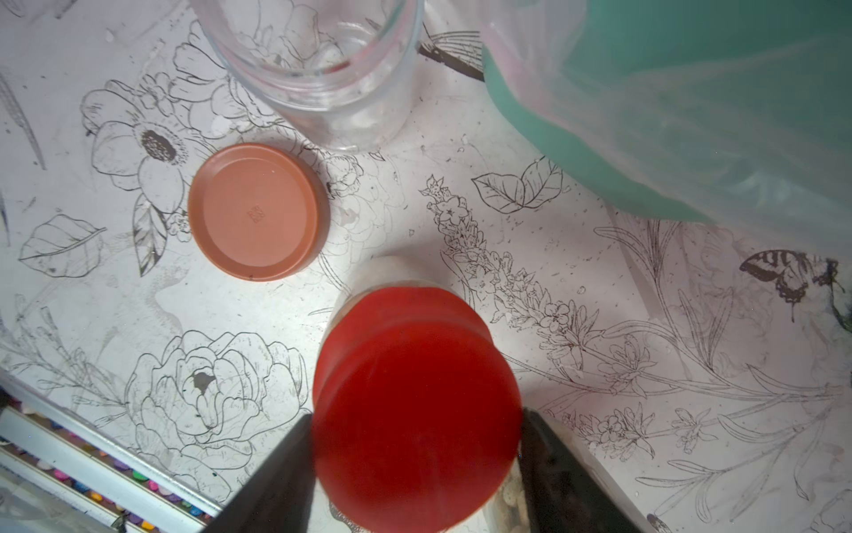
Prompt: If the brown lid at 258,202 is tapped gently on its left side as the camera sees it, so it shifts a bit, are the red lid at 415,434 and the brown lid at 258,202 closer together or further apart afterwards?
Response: Closer together

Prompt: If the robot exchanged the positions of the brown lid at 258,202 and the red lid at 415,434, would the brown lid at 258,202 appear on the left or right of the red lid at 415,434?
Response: Right

